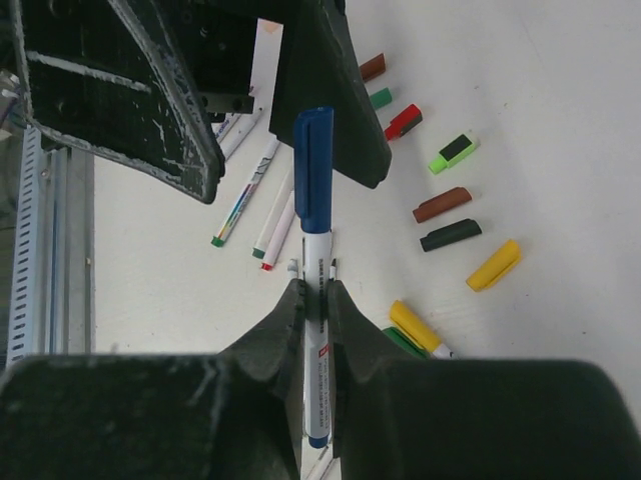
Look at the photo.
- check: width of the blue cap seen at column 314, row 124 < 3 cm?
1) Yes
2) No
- 1) Yes
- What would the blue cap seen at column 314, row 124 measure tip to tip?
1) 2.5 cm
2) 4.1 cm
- 2) 4.1 cm
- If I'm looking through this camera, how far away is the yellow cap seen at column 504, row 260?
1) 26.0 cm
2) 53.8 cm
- 1) 26.0 cm
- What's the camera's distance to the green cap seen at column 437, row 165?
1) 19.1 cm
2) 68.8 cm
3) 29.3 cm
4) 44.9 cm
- 3) 29.3 cm
